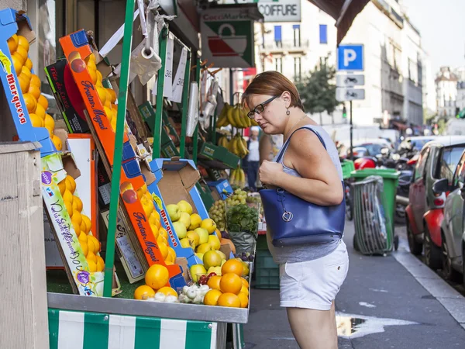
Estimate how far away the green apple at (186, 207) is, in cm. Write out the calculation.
Endpoints: (182, 200), (189, 214)
Physical size ≈ 11.5 cm
Size in pixels = √((189 - 182)² + (214 - 200)²) = 16 px
Focal length ≈ 710 px
Distance from the camera = focal length × physical size / size in pixels = 710 × 11.5 / 16 = 510.3 cm
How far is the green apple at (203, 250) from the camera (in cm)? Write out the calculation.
Endpoints: (196, 253), (209, 244)
Physical size ≈ 10.7 cm
Size in pixels = √((209 - 196)² + (253 - 244)²) = 16 px
Distance from the camera = focal length × physical size / size in pixels = 710 × 10.7 / 16 = 474.8 cm
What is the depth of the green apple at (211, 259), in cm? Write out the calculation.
Endpoints: (208, 251), (207, 269)
Physical size ≈ 11.4 cm
Size in pixels = √((208 - 207)² + (269 - 251)²) = 18 px
Distance from the camera = focal length × physical size / size in pixels = 710 × 11.4 / 18 = 449.7 cm
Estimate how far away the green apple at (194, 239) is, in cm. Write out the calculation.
Endpoints: (190, 230), (197, 246)
Physical size ≈ 11.7 cm
Size in pixels = √((197 - 190)² + (246 - 230)²) = 17 px
Distance from the camera = focal length × physical size / size in pixels = 710 × 11.7 / 17 = 488.6 cm
